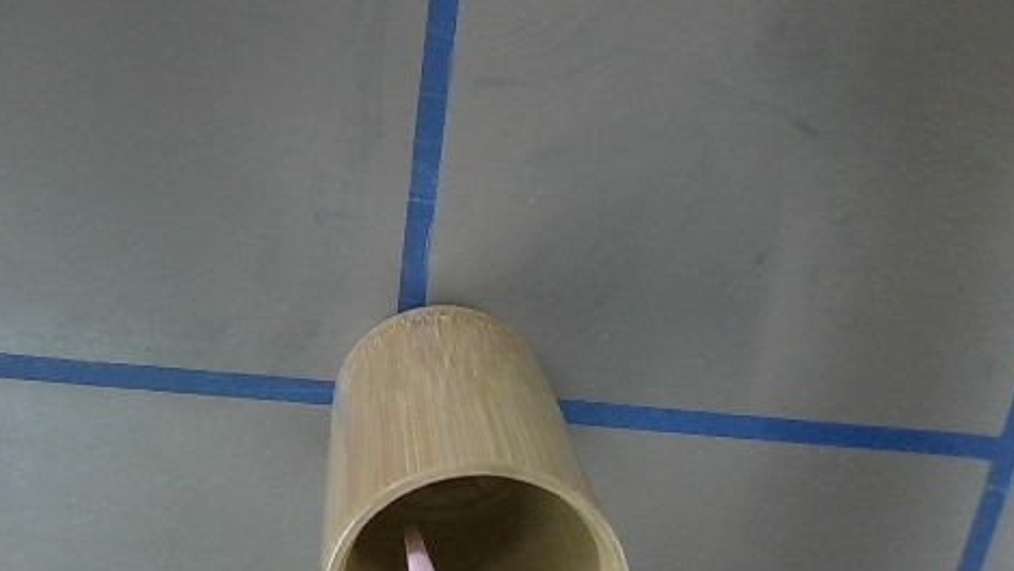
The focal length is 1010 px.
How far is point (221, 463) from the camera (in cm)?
38.9
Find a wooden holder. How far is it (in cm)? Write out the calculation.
Location: (448, 429)
Edges: (326, 499), (598, 509)
Apparent span = sqrt((598 - 326)^2 + (509 - 499)^2) = 272 px
True span: about 7.6 cm
Depth = focal length * true span / apparent span = 1010 * 7.6 / 272 = 28.2 cm
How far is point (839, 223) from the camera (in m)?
0.357
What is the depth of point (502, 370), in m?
0.314
